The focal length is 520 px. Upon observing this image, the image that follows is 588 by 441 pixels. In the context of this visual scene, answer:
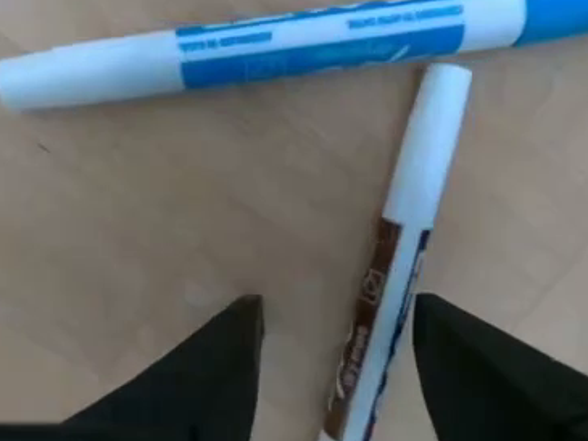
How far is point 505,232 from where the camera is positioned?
0.107m

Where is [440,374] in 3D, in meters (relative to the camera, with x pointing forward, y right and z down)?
(0.090, 0.025, 0.026)

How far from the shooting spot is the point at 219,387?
0.068m

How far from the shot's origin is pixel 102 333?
97 mm

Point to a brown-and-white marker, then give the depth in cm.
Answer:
(384,280), 9.9 cm

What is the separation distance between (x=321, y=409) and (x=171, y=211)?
0.054m

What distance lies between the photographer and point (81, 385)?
99 mm

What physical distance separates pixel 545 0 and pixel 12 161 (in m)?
0.094

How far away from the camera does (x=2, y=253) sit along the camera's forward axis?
90mm

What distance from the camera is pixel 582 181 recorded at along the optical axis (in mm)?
106

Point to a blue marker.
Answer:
(377,23)

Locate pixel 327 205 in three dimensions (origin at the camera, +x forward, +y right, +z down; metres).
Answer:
(0.099, 0.006, -0.003)

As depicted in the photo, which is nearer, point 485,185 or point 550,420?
point 550,420

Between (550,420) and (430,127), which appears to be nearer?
(550,420)

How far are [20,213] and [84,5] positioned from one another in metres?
0.037

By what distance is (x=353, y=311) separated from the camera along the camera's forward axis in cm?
10.7

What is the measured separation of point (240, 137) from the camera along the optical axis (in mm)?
93

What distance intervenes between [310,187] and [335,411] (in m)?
0.046
